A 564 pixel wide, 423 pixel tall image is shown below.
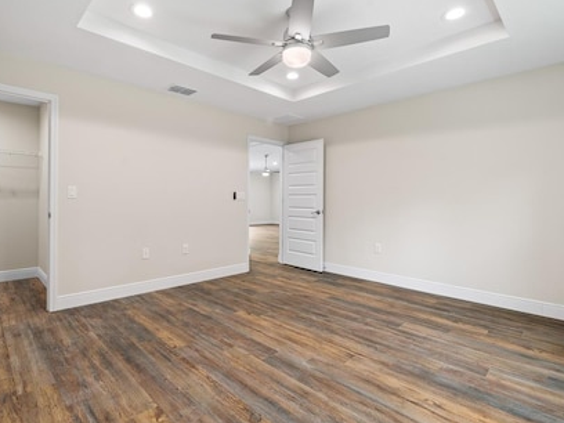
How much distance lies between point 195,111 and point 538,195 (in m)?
3.98

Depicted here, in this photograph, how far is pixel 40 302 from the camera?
127 inches

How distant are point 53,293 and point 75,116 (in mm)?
1820

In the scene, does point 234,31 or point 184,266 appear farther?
point 184,266

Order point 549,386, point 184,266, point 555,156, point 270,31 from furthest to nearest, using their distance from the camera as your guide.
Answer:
1. point 184,266
2. point 555,156
3. point 270,31
4. point 549,386

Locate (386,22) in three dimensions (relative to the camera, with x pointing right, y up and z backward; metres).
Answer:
(0.85, 1.59, -2.68)

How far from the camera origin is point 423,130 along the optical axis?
13.5ft

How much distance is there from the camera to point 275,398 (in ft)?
6.11

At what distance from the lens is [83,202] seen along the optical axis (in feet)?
10.5

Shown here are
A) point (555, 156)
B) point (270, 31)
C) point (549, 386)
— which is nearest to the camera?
point (549, 386)

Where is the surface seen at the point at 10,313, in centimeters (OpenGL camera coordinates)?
(-268, -99, -289)

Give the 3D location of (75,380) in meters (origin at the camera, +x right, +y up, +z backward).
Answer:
(-1.31, -1.06, -1.91)

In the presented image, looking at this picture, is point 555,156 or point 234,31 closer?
point 234,31

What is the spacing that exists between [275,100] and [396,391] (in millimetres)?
3421

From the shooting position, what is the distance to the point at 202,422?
5.36ft

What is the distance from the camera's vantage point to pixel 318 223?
16.7ft

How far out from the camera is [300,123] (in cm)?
541

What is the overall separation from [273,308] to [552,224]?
113 inches

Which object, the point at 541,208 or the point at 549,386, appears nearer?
the point at 549,386

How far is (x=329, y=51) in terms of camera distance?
10.3 feet

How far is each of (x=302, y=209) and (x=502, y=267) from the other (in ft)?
8.95

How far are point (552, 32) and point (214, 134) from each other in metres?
3.57

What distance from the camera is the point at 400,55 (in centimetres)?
328
